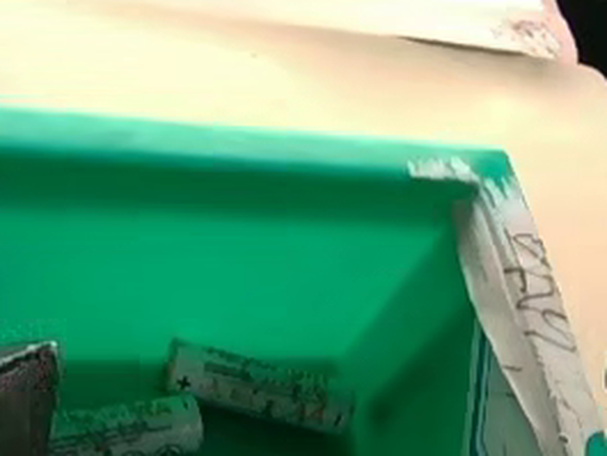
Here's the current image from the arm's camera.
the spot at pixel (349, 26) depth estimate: 16.4 inches
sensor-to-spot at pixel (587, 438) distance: 7.2 inches
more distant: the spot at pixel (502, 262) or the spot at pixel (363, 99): the spot at pixel (363, 99)
